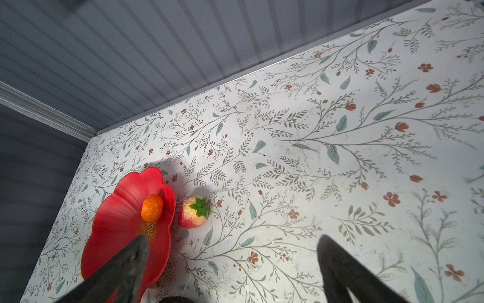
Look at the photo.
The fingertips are 0.201 meters off the work surface.
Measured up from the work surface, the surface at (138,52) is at 0.146 meters.
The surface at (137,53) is 0.145 meters above the work surface.
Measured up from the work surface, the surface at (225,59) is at 0.030 meters.
